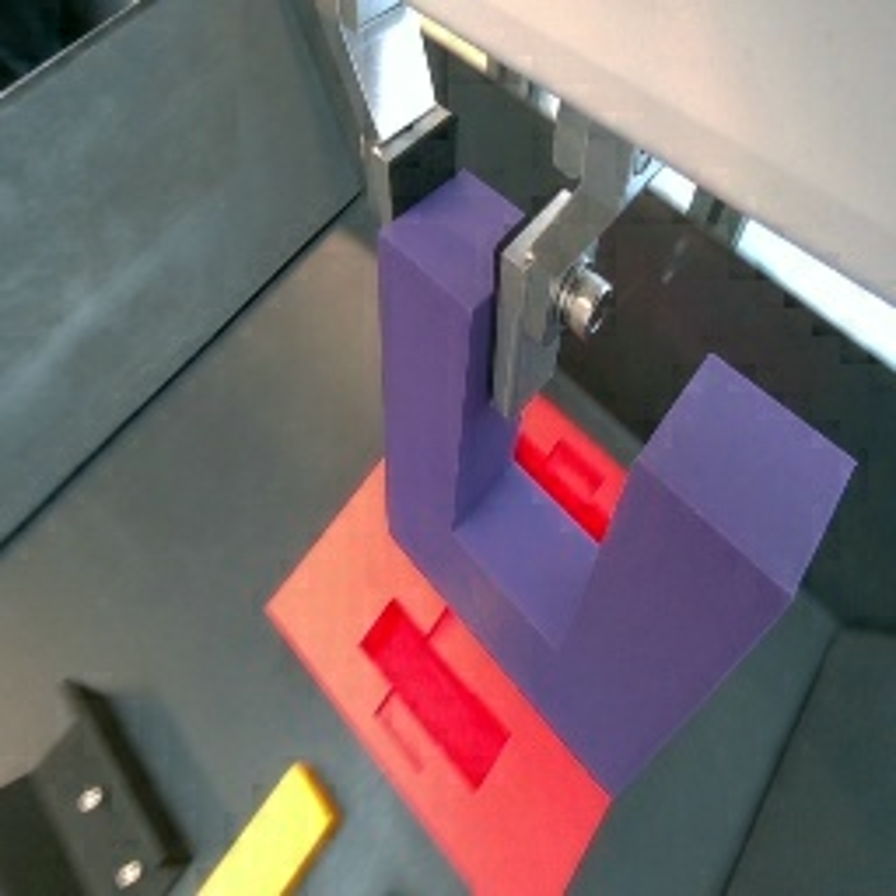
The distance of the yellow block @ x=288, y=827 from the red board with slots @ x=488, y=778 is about 5.1 in.
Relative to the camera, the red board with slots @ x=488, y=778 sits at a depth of 13.3 in.
